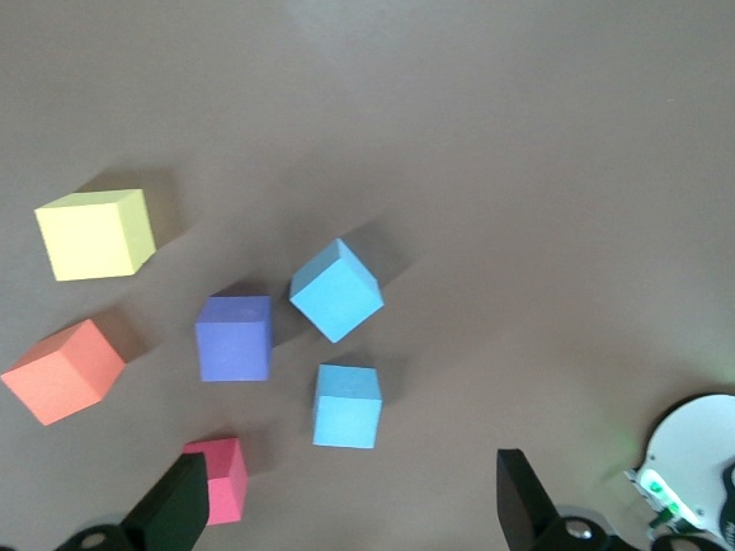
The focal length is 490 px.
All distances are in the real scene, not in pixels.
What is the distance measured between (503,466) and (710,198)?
1.629 feet

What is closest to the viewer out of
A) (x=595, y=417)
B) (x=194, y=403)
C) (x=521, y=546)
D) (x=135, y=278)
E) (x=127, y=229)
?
(x=521, y=546)

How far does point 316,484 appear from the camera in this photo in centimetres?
58.5

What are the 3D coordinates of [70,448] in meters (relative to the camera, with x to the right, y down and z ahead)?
(-0.321, 0.188, 0.536)

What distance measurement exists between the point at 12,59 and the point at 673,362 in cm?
72.3

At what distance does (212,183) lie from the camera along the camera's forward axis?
450 millimetres

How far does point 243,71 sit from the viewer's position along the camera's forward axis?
418mm

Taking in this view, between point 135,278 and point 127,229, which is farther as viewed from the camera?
point 135,278

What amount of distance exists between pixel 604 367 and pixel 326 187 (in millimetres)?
381

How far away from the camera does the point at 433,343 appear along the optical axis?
0.53m

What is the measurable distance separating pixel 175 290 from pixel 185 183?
10.6 centimetres

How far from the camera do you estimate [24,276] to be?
46.6cm

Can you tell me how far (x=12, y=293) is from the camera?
0.47 meters

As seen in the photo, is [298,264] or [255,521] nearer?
[298,264]

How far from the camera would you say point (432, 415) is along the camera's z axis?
0.56m

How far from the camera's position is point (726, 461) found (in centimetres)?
51.8

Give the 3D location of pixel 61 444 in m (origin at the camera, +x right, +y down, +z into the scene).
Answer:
(-0.329, 0.183, 0.534)

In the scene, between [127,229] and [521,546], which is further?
[127,229]

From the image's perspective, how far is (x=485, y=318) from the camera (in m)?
0.52

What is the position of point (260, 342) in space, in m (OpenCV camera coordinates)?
(-0.096, 0.060, 0.446)

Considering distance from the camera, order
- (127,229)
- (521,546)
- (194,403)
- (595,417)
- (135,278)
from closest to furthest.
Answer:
(521,546) < (127,229) < (135,278) < (194,403) < (595,417)

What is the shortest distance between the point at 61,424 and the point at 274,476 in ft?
0.77

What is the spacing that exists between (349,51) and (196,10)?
0.13m
